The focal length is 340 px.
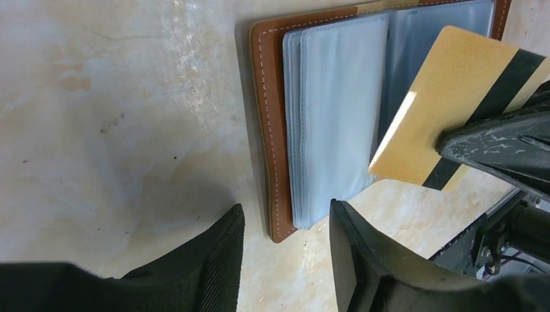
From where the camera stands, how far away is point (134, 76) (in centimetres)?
10.9

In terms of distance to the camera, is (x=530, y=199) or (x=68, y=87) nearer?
(x=68, y=87)

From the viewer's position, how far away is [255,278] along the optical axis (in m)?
0.176

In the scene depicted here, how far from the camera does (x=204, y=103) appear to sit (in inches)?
4.96

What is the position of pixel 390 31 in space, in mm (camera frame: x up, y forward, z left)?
(60, 161, -56)

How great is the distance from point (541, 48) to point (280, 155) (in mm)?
332

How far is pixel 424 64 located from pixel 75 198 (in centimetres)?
14.6

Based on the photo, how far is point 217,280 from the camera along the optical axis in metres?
0.098

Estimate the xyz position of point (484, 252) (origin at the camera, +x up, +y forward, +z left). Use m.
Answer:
(-0.122, 0.406, -0.266)

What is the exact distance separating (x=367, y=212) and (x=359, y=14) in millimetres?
125

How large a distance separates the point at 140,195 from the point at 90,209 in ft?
0.054

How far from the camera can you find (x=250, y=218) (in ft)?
0.521

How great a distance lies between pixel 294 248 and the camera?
18.7cm

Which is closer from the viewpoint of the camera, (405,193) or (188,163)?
(188,163)

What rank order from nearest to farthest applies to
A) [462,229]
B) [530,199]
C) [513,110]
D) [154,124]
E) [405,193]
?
[154,124], [513,110], [405,193], [462,229], [530,199]

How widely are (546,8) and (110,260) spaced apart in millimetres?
390

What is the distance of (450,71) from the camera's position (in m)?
0.148

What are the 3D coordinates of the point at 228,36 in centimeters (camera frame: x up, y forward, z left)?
(4.3, 12.3, 1.7)

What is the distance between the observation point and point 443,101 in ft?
0.516

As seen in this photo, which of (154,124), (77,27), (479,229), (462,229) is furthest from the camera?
(479,229)

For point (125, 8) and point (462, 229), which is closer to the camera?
point (125, 8)

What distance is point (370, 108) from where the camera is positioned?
0.167 metres

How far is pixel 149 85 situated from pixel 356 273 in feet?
0.283
